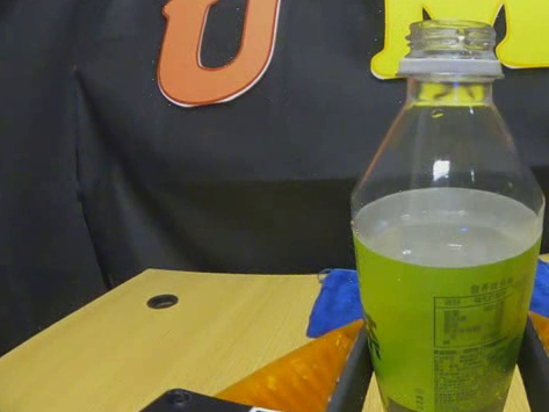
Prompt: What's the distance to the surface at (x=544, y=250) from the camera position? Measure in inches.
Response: ~17.7 inches

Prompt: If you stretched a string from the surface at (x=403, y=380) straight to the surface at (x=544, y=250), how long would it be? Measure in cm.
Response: ~50.3 centimetres

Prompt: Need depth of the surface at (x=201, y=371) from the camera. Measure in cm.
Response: ~35.5 centimetres

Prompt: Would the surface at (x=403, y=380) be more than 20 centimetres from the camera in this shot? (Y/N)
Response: N

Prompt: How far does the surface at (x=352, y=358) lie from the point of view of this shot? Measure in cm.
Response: ~11.9 centimetres

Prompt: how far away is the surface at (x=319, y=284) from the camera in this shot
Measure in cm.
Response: ~53.9 centimetres

